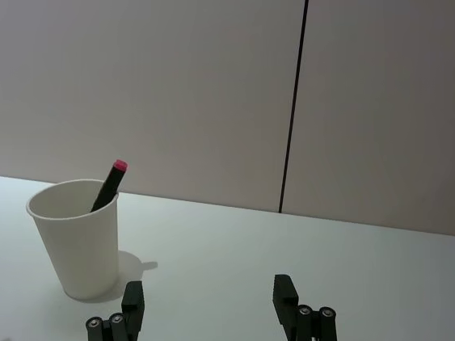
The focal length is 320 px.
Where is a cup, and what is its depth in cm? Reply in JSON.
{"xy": [79, 238], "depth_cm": 29.5}
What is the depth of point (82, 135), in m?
0.54
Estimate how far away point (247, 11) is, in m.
0.39
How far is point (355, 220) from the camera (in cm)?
47.1
